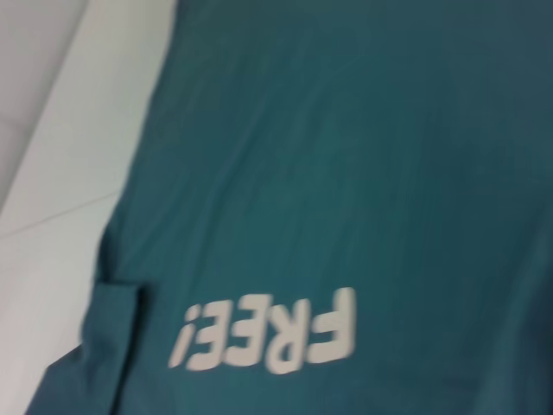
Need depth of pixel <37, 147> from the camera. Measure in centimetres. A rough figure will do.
91 cm
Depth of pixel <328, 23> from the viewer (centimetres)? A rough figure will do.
50 cm
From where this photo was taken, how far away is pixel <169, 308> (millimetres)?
467 mm
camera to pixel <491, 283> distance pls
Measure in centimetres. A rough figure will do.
29 cm
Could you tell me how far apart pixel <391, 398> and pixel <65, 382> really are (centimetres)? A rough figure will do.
34 cm
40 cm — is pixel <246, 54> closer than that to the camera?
No
